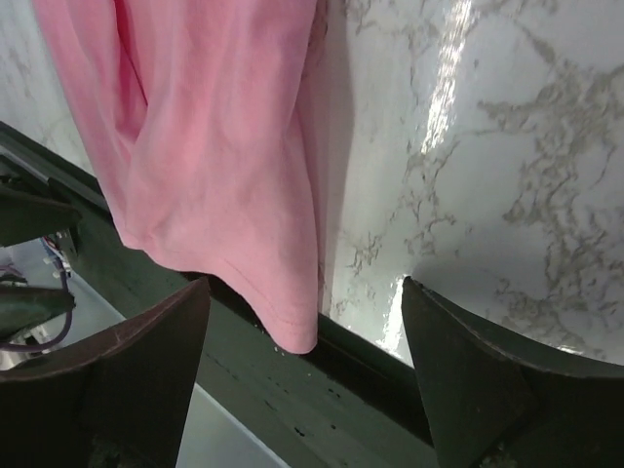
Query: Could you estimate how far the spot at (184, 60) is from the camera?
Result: 164 millimeters
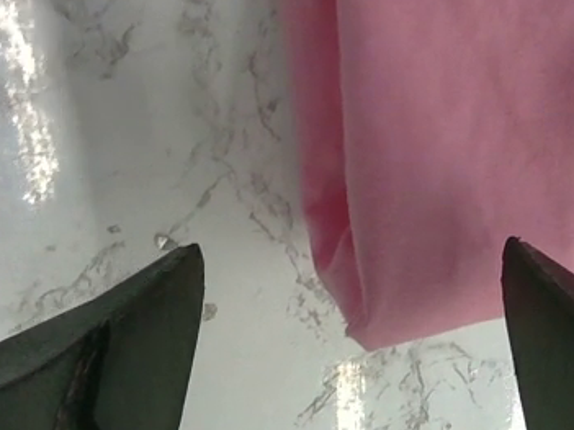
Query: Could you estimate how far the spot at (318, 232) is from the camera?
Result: 176 millimeters
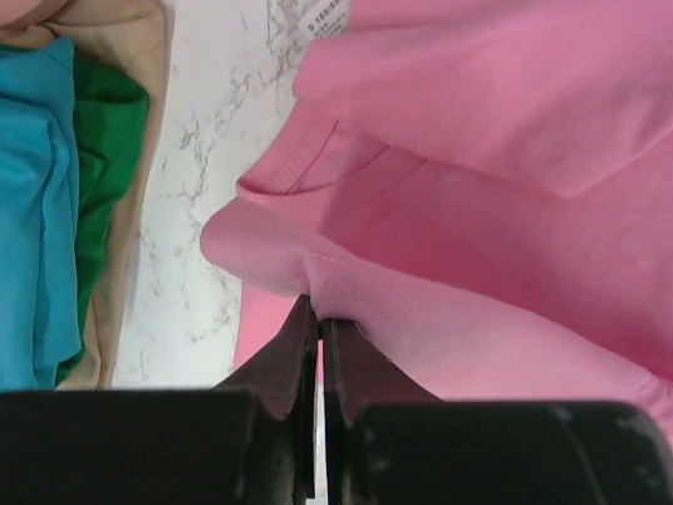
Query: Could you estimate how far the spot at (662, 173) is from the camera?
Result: 218 millimeters
